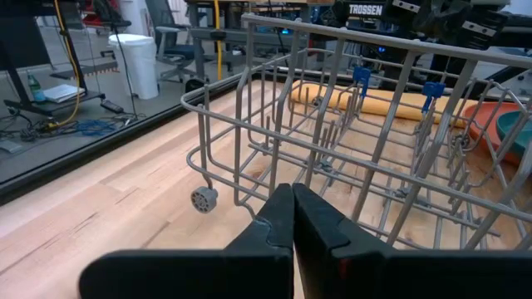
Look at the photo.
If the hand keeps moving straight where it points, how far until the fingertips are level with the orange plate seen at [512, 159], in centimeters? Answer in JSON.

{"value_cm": 23.5}

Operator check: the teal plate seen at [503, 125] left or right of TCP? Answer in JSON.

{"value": "right"}

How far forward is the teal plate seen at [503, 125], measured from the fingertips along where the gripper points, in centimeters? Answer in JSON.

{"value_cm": 28.4}

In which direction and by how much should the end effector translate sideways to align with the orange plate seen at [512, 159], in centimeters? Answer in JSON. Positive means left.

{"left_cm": -31.4}

